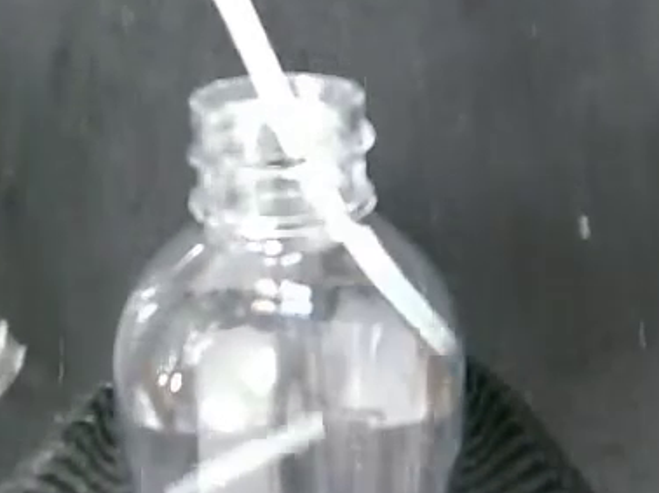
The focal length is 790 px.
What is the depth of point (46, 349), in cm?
16.2
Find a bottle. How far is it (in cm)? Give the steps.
Pixel: (290, 411)
Endpoints: (115, 384), (461, 384)
Apparent span = 461 − 115 = 346 px
Real span ≈ 4.7 cm
Distance = focal length × real span / apparent span = 790 × 4.7 / 346 = 10.7 cm
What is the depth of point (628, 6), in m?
0.128
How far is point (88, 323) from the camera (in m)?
0.159
